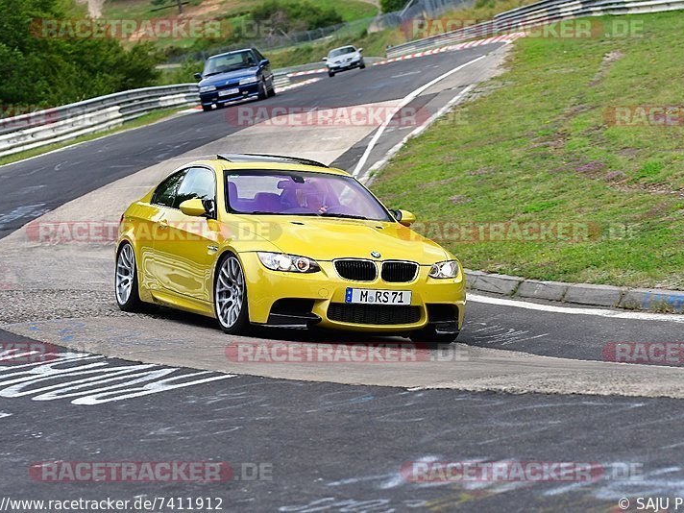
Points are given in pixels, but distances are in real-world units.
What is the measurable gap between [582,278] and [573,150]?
7.07 metres

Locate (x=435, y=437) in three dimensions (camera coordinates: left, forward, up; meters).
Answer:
(-0.44, 5.57, -0.85)

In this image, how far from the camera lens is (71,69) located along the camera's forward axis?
5175 cm

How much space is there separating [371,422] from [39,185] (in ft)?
60.6

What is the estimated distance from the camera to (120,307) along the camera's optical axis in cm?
1147

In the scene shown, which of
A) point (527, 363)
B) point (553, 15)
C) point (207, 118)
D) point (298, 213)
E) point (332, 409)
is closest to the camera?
point (332, 409)

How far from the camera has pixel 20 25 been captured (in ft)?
156

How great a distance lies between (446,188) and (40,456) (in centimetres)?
1282

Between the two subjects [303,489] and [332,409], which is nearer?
[303,489]

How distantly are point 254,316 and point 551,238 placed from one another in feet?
18.4

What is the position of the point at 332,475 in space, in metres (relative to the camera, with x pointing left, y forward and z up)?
(0.04, 5.06, -0.93)

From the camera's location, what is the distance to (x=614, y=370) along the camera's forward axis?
7459mm

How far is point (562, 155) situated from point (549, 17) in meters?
31.0

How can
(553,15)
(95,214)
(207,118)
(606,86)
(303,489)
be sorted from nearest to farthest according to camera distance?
(303,489) < (95,214) < (606,86) < (207,118) < (553,15)

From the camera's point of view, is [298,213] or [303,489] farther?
[298,213]

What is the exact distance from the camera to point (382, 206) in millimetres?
11123

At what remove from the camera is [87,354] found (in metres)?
8.57

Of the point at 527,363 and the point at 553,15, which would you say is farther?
the point at 553,15

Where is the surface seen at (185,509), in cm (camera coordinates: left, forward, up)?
(62, 474, -100)

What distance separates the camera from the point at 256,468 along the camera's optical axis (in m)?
5.23

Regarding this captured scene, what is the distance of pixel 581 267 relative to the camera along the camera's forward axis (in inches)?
489

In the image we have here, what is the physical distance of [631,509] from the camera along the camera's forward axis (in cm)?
440

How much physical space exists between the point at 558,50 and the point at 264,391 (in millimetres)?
29066
